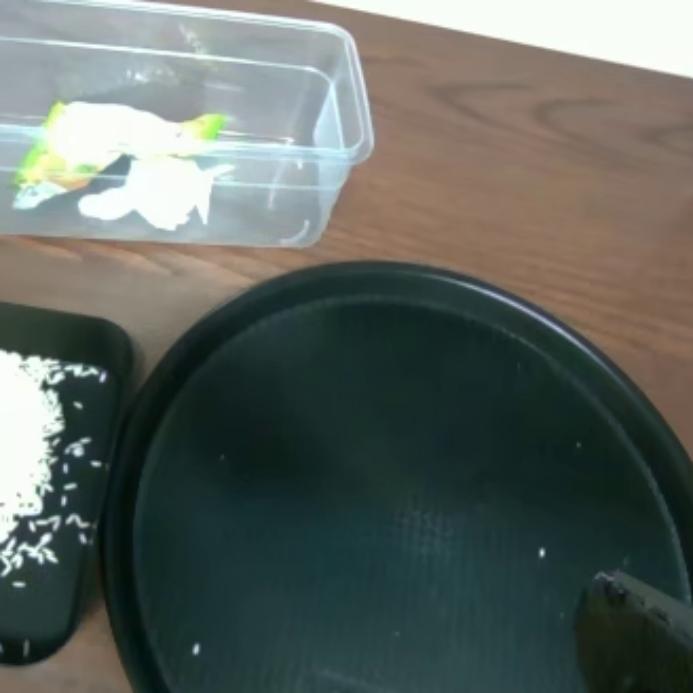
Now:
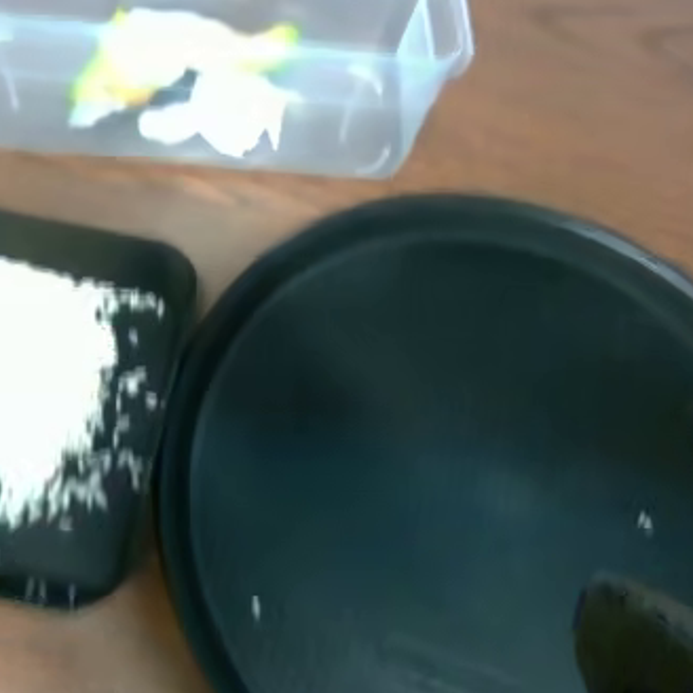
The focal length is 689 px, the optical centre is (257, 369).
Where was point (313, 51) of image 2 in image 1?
[233, 145]
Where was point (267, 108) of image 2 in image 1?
[196, 188]
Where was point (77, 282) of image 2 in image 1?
[24, 357]
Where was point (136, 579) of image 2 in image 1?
[86, 631]
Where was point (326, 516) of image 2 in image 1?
[259, 563]
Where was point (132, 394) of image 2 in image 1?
[77, 457]
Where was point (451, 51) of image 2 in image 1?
[356, 140]
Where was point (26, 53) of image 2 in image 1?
out of view
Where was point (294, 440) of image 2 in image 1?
[229, 494]
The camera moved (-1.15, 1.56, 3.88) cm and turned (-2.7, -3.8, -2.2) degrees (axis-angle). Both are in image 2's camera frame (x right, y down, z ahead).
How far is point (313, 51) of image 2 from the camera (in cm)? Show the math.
In image 1: (233, 145)
Lens distortion: small
With the camera's turn undone = (233, 145) rotated by (2.7, 3.8, 2.2) degrees = (288, 109)
Shift in y = 109 − 51 = 58 px
Pixels from centre = 109 − 369 = -260 px
Depth = (focal length × move down − pixels from centre × move ahead) / shift = (689 × 1.56 − (-260) × 3.88) / 58 = (1074.84 − (-1008.8)) / 58 = 2083.64 / 58 = 35.9 cm
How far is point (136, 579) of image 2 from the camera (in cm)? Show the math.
In image 1: (86, 631)
Lens distortion: small
With the camera's turn undone = (86, 631) rotated by (2.7, 3.8, 2.2) degrees = (127, 585)
Shift in x = 127 − 136 = -9 px, too small to triangulate
Depth ≈ 32.1 cm
